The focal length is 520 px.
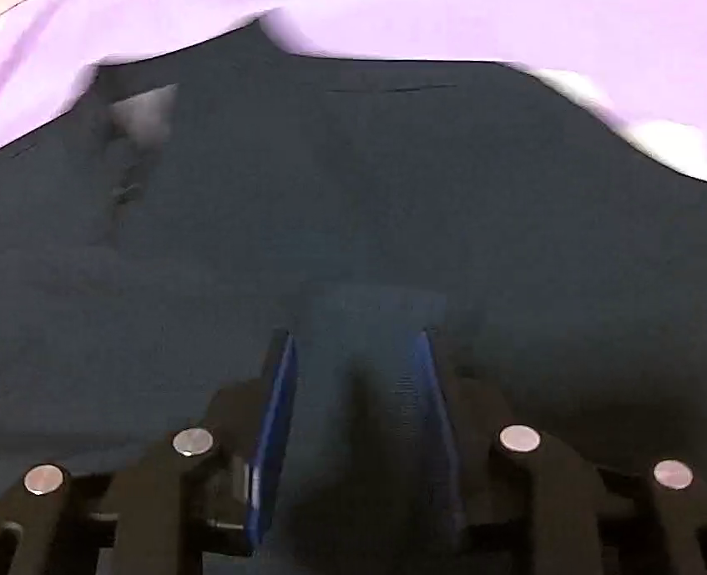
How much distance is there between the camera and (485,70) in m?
0.244

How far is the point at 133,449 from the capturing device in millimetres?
191

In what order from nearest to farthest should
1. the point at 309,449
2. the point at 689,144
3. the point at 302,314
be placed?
the point at 309,449 < the point at 302,314 < the point at 689,144

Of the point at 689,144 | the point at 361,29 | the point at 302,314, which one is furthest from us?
the point at 361,29

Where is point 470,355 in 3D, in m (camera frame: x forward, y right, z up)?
(0.167, 0.038, -0.023)

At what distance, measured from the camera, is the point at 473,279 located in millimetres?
185

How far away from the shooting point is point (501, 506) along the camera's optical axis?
7.4 cm

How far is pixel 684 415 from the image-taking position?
13.2cm

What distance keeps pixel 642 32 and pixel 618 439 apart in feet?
0.912

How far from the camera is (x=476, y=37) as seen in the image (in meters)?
0.309

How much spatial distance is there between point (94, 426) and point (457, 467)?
0.592ft

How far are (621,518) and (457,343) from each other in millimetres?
104

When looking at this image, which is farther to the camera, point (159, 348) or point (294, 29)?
point (294, 29)

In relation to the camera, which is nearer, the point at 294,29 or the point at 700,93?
the point at 700,93

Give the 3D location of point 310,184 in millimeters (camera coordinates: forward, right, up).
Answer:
(244, -21, 50)

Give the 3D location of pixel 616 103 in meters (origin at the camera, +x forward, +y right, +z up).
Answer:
(0.247, 0.148, 0.099)

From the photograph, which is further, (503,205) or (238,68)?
(238,68)

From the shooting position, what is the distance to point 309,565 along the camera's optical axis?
0.148 metres

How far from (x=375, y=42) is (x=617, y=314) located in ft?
0.854

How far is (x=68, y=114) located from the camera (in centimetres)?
35.1

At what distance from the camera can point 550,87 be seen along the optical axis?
0.232 meters

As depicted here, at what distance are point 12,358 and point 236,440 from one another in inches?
8.75

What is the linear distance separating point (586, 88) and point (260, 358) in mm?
229
